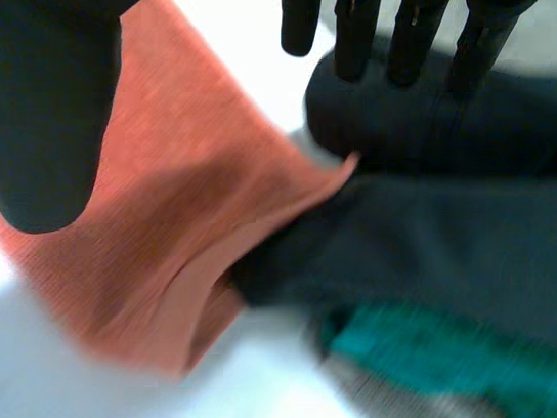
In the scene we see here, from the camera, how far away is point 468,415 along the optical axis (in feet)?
0.729

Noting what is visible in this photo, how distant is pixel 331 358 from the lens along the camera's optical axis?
0.737 feet

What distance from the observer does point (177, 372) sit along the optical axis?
0.583ft

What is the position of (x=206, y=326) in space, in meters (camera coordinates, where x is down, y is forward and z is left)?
(0.056, 0.193, 0.034)

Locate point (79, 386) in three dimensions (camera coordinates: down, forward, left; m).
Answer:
(0.070, 0.159, 0.078)

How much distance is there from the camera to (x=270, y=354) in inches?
8.28

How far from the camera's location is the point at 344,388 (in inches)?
8.87

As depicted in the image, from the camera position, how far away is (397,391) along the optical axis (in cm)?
22.0

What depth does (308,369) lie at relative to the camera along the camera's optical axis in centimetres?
22.0

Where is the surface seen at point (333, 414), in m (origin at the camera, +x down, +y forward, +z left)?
(0.109, 0.214, -0.029)

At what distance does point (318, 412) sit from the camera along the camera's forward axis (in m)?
0.209

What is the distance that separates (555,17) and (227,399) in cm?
56.2

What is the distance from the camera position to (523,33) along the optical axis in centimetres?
49.7
